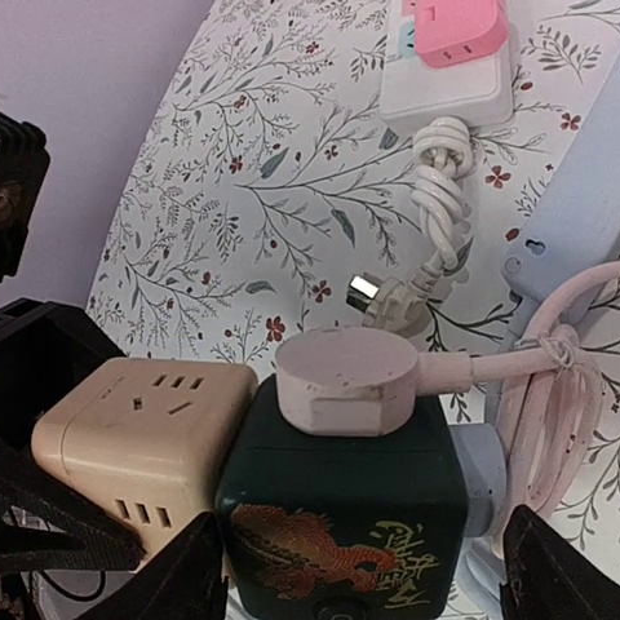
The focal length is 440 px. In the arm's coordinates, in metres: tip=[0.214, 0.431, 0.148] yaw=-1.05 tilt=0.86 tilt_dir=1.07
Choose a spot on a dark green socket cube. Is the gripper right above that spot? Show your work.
Dark green socket cube: at (342, 528)
Spot straight below the gripper: (362, 535)
Error right in the image ≈ 0.001 m
Error up in the image ≈ 0.004 m
Image right, in the arm's axes = (cos(yaw), sin(yaw)) = (cos(-1.05), sin(-1.05)) = (0.498, -0.867)
Image up, in the arm's axes = (-sin(yaw), cos(yaw)) = (0.867, 0.498)
Move = error right × image right + error up × image up = 0.001 × (0.498, -0.867) + 0.004 × (0.867, 0.498) = (0.004, 0.001) m
New position = tip + move = (0.214, 0.431) + (0.004, 0.001) = (0.218, 0.432) m
Distance to move = √(0.004² + 0.001²) = 0.004 m
Lined up (within 0.02 m)? 0.004 < 0.02, so yes
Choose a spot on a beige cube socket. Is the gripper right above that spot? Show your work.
Beige cube socket: at (138, 439)
Spot straight below the gripper: (362, 535)
Error right in the image ≈ -0.045 m
Error up in the image ≈ 0.021 m
Image right, in the arm's axes = (cos(yaw), sin(yaw)) = (cos(-1.05), sin(-1.05)) = (0.498, -0.867)
Image up, in the arm's axes = (-sin(yaw), cos(yaw)) = (0.867, 0.498)
Move = error right × image right + error up × image up = -0.045 × (0.498, -0.867) + 0.021 × (0.867, 0.498) = (-0.004, 0.049) m
New position = tip + move = (0.214, 0.431) + (-0.004, 0.049) = (0.210, 0.480) m
Distance to move = √((-0.004)² + 0.049²) = 0.049 m
Lined up (within 0.02 m)? 0.049 ≥ 0.02, so no
